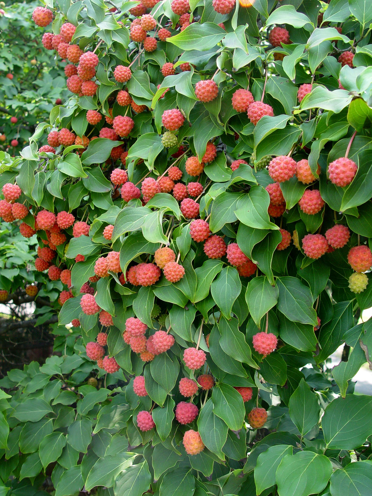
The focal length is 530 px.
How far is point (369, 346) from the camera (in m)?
0.431
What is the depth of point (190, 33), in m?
0.477
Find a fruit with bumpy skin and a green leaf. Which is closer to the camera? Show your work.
Fruit with bumpy skin: pixel (342, 171), depth ≈ 38.8 cm
Green leaf: pixel (212, 429), depth ≈ 47.9 cm
Compare the depths: 38.8 < 47.9
Closer to the camera: fruit with bumpy skin
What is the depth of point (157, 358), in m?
0.509
